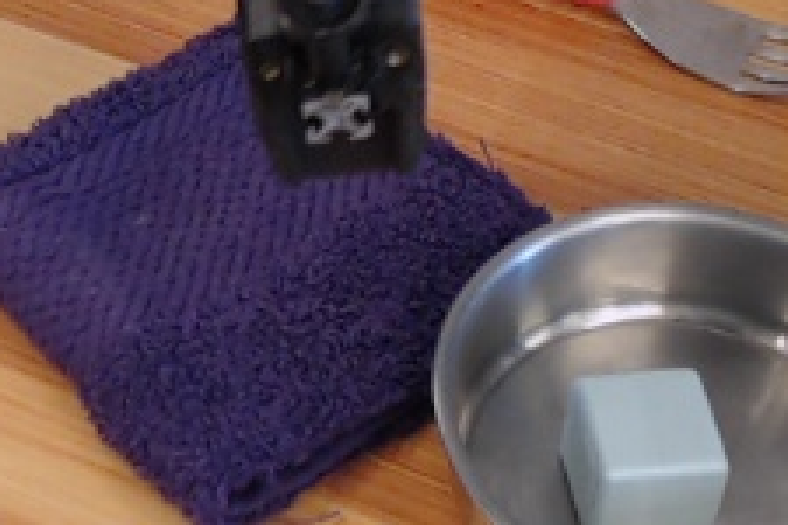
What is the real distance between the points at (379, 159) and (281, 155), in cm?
2.1
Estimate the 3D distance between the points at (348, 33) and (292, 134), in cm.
3.2
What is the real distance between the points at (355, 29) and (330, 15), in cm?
1.8
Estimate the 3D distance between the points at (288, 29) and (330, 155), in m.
0.046
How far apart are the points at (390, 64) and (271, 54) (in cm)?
1.9
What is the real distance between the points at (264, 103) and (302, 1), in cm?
3.2
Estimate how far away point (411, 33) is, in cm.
32.8
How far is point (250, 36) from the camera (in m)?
0.328
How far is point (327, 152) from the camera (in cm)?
36.6
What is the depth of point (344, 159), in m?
0.368
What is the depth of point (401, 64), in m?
0.334
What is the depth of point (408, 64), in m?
0.334
